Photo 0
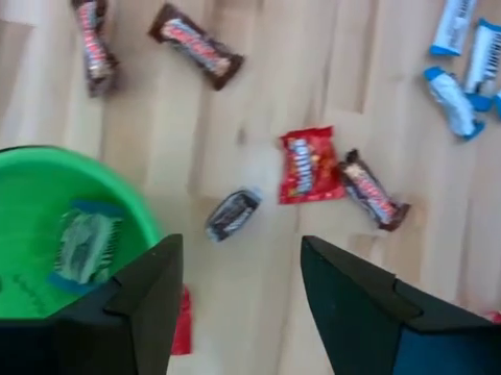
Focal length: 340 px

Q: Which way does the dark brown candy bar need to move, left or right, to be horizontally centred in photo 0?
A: right
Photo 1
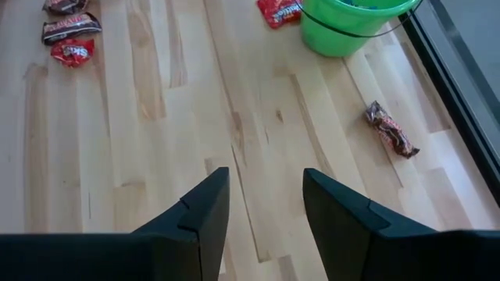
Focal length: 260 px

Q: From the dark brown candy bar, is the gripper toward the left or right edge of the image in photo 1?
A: left
